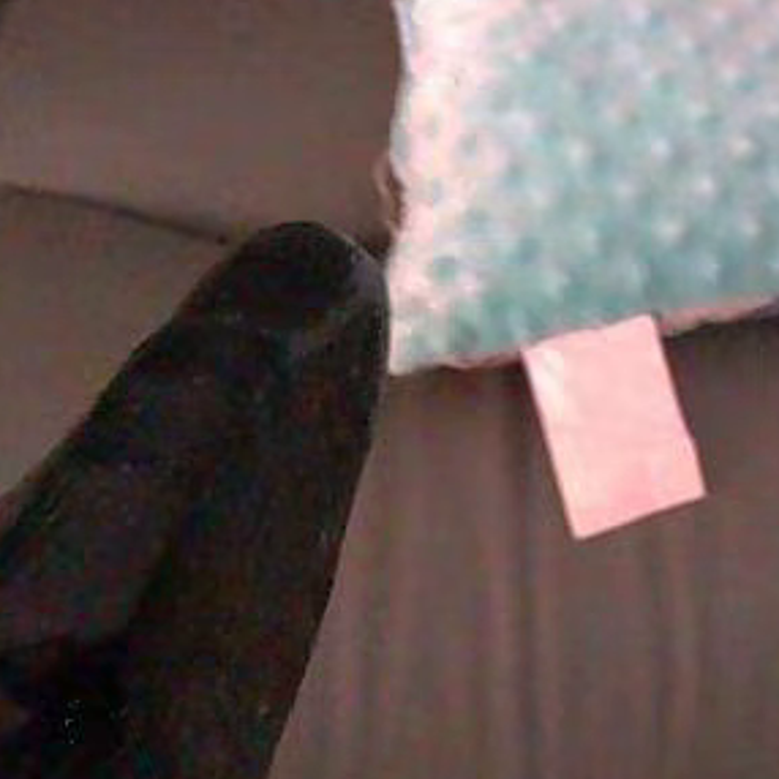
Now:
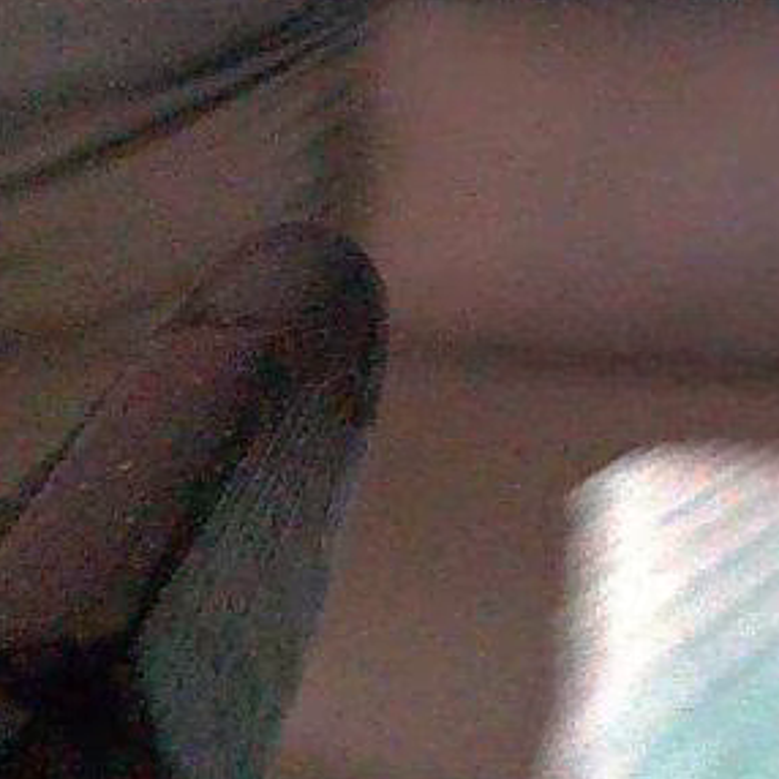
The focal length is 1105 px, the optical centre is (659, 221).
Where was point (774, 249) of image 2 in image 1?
out of view
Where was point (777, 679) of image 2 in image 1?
[594, 39]
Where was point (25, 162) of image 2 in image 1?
out of view
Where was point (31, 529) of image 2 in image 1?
on the gripper
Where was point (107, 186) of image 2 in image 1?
out of view
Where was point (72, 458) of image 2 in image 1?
on the gripper
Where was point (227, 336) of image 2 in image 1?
on the gripper
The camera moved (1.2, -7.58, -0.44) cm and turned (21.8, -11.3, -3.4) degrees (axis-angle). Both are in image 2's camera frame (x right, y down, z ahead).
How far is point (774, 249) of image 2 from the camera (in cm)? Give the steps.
Match in image 1: out of view, so can't triangulate
Depth ~ 68.2 cm
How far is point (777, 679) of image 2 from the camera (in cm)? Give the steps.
Match in image 1: (594, 39)
Lens distortion: small
Without the rotation = (594, 39) rotated by (-21.8, 11.3, 3.4) degrees = (814, 469)
Shift in y = 469 - 679 = -210 px
Pixels from centre = 469 - 221 = 248 px
Depth = (focal length * move down - pixels from centre * move ahead) / shift = (1105 * (-7.58) - 248 * (-0.44)) / (-210) = (-8375.9 - (-109.12)) / (-210) = -8266.78 / (-210) = 39.4 cm
